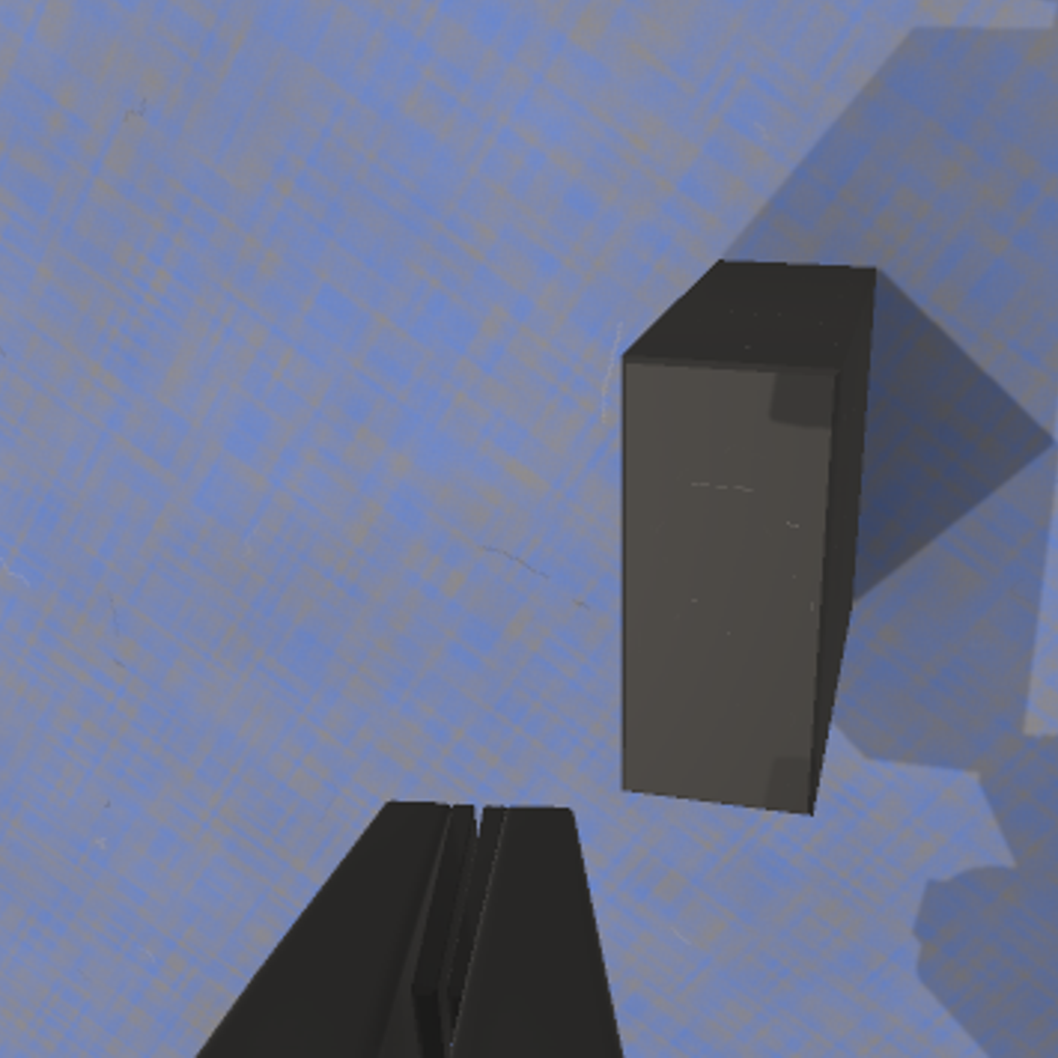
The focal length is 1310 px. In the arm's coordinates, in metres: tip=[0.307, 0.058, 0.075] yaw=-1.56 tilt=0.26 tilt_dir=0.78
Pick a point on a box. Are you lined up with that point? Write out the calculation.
Box: at (740, 531)
Going straight down, the gripper lands at: (628, 594)
Error right in the image ≈ 0.015 m
Error up in the image ≈ 0.011 m
Image right, in the arm's axes = (cos(yaw), sin(yaw)) = (cos(-1.56), sin(-1.56)) = (0.011, -1.000)
Image up, in the arm's axes = (-sin(yaw), cos(yaw)) = (1.000, 0.011)
Move = error right × image right + error up × image up = 0.015 × (0.011, -1.000) + 0.011 × (1.000, 0.011) = (0.011, -0.015) m
Target = tip + move = (0.307, 0.058) + (0.011, -0.015) = (0.318, 0.043) m
Distance to move = √(0.011² + (-0.015)²) = 0.019 m
Lined up (within 0.02 m)? 0.019 < 0.02, so yes
